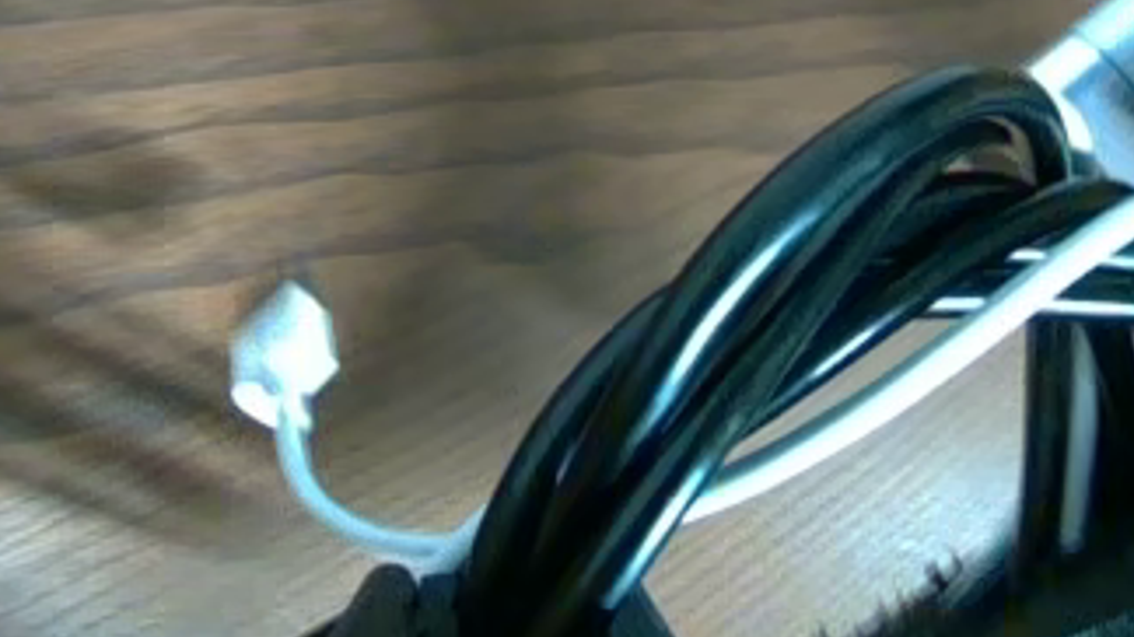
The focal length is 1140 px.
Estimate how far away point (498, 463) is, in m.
0.234
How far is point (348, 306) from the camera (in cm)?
21.7
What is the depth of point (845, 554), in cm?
30.1
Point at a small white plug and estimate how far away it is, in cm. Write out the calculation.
Location: (285, 341)
Edge pixels: (235, 403), (326, 311)
Apparent size = sqrt((326 - 235)^2 + (403 - 311)^2) = 129 px
Actual size ≈ 2.3 cm
Distance = focal length * actual size / apparent size = 1140 * 2.3 / 129 = 20.3 cm
